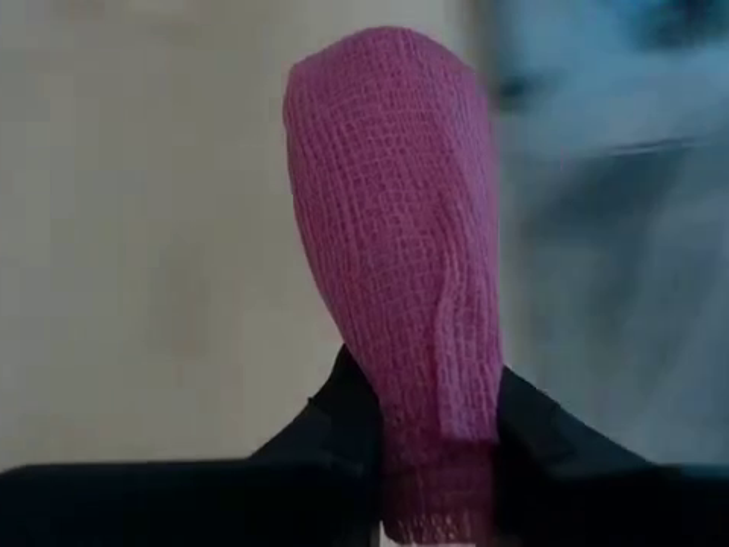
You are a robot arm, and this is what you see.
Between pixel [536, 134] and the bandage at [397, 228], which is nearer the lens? the bandage at [397, 228]
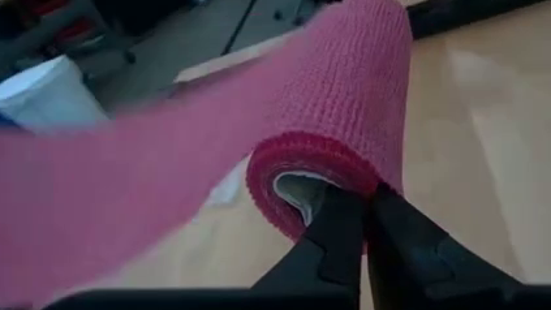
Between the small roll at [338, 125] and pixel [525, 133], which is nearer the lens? the small roll at [338, 125]
